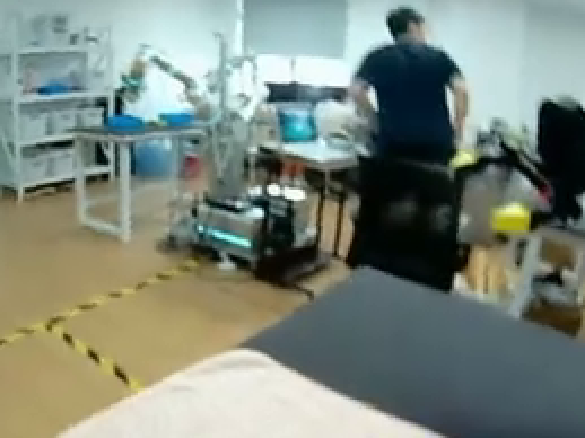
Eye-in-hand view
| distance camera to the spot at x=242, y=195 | 2804 mm. |
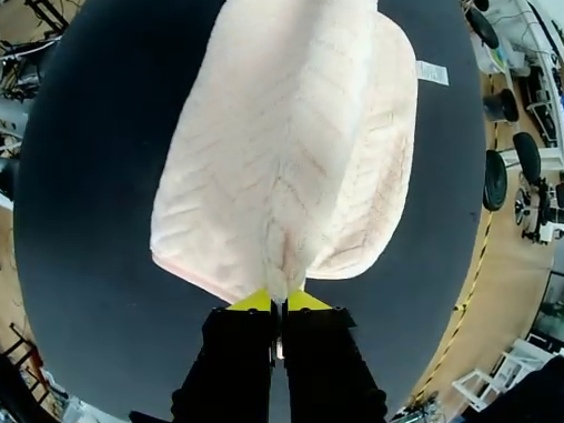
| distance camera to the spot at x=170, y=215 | 165 mm. |
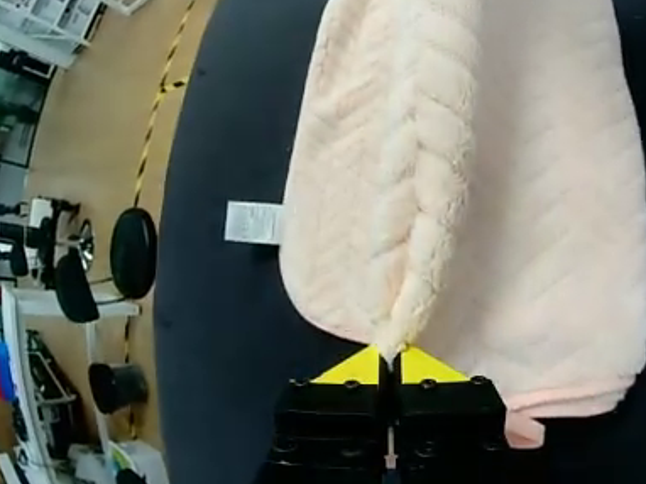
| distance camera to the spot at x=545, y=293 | 138 mm. |
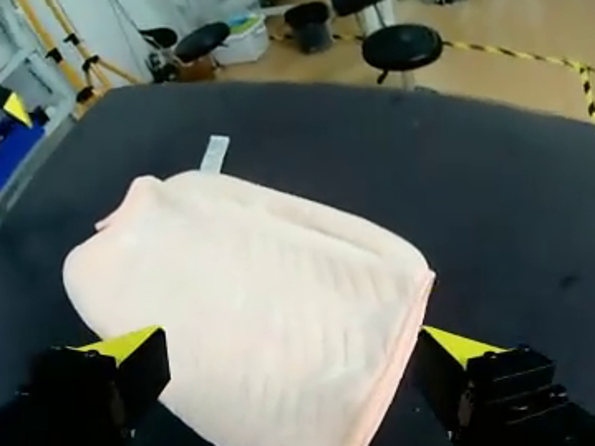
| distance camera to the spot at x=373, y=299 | 232 mm. |
